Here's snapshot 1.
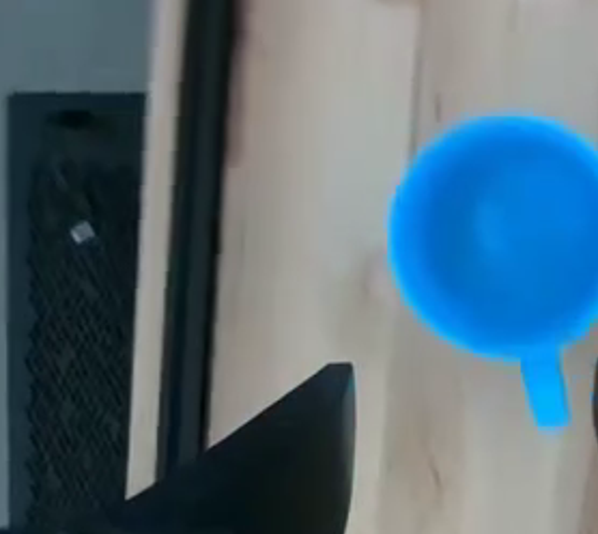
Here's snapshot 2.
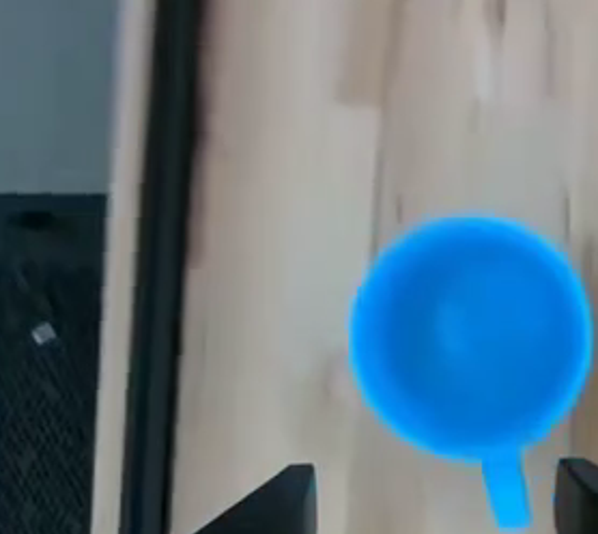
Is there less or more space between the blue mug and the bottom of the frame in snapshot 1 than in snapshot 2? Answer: more
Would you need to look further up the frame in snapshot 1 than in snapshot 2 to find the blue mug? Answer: yes
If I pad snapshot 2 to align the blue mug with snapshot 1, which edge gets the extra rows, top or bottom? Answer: bottom
